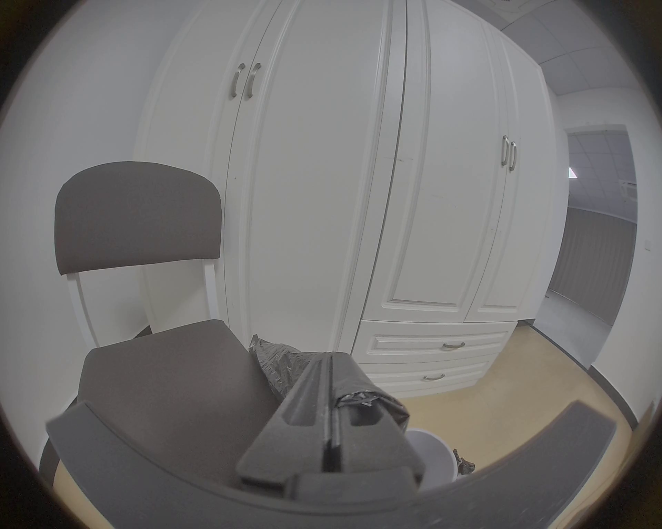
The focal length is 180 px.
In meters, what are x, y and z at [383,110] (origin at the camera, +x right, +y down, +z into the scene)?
(0.130, -0.375, 0.337)

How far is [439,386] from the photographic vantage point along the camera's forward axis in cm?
65.9

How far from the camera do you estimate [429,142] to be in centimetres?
36.1

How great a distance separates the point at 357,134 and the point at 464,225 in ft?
1.256

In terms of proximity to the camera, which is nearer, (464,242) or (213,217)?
(213,217)

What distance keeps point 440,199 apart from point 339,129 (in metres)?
0.308

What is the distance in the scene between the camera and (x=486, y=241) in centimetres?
45.0

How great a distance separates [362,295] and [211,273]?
400 mm

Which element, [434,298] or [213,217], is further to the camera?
[434,298]

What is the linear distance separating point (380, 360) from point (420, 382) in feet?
0.918

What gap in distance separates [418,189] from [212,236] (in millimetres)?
511

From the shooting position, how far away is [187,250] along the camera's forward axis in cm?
32.7

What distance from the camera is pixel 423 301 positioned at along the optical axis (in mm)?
503

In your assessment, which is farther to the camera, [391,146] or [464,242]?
[464,242]

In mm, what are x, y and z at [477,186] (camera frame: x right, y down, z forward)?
(426, -228, 397)

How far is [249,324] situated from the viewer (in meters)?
0.505

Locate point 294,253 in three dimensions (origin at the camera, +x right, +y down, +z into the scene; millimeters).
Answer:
(-88, -30, 441)

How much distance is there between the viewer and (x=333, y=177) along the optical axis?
389 mm

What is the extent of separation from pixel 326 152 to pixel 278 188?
0.454 feet

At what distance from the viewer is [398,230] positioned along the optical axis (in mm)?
432

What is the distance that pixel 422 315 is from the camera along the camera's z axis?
51.6 centimetres
